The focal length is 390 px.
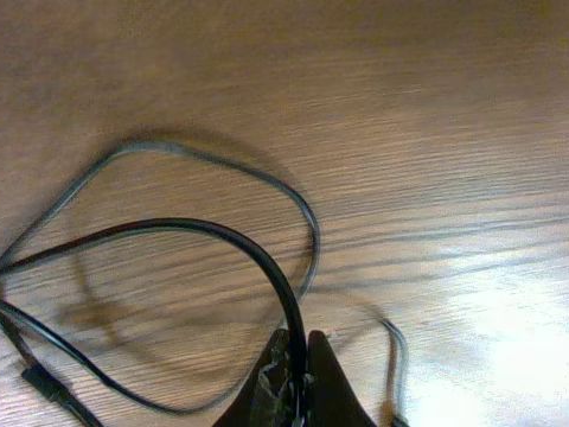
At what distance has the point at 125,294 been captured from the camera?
0.17m

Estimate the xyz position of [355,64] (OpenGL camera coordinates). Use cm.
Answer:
(3.1, 6.6, -16.8)

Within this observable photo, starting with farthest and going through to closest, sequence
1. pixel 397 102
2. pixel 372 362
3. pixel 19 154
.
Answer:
pixel 372 362 > pixel 397 102 > pixel 19 154

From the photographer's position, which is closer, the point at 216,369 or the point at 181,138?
the point at 181,138

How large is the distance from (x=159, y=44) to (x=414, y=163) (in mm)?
122

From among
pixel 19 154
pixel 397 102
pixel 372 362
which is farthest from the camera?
pixel 372 362

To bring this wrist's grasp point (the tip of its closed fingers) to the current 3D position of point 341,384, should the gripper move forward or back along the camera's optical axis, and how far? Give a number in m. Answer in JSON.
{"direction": "back", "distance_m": 0.029}

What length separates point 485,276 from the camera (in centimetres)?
20.1

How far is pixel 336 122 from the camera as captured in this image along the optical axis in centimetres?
17.2

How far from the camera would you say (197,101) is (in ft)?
0.53

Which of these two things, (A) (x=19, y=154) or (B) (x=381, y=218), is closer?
(A) (x=19, y=154)

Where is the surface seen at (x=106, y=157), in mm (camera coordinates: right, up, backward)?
(-71, 23, -158)

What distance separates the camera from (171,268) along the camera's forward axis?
0.17m

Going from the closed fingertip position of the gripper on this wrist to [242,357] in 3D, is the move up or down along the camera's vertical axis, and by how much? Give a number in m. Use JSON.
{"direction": "down", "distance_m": 0.035}

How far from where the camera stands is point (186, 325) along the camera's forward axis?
0.18 m

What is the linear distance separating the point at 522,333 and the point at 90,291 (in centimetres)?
22.7

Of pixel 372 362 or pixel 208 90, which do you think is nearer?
pixel 208 90

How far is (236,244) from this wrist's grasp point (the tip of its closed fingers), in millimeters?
84

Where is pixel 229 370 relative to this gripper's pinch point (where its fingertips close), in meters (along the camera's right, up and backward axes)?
(-0.031, -0.042, -0.091)

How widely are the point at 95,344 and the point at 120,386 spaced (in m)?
0.02

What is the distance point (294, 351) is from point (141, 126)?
11.8 cm

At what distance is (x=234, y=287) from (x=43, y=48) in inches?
4.76

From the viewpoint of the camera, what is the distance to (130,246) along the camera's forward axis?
0.17m

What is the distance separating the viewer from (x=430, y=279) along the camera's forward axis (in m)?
0.20

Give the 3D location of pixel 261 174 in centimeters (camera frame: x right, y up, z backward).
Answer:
(-1.0, 1.7, -17.0)

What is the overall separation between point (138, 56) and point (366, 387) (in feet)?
0.62

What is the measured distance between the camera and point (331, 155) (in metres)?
0.17
